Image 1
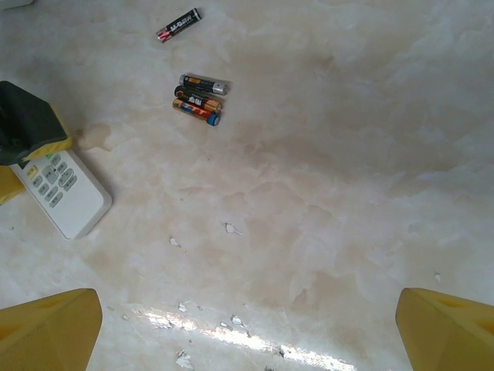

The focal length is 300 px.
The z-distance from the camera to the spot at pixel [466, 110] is 0.213 m.
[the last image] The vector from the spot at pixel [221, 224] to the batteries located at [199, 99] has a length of 0.106 m.
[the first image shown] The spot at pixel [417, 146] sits 0.219 m from the camera.
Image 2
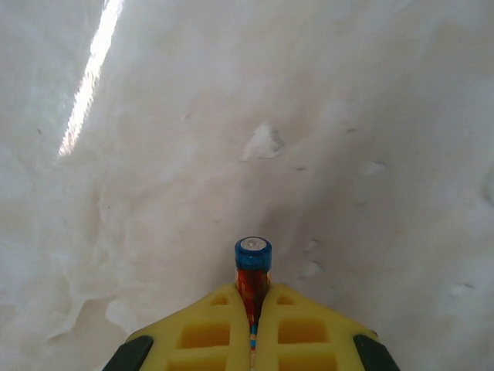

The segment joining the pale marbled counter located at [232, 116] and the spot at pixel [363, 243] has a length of 0.073 m.
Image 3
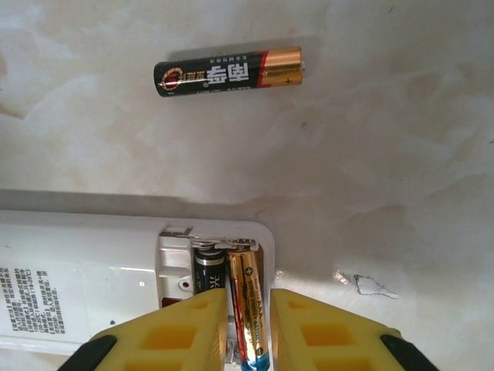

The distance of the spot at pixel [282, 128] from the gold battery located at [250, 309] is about 0.058 m.
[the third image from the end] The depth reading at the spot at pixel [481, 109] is 0.211 m.
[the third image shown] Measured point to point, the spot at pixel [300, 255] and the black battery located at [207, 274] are 0.033 m apart.
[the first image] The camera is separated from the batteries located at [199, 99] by 0.253 m.
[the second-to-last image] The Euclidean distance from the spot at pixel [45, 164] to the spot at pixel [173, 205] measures 0.045 m.
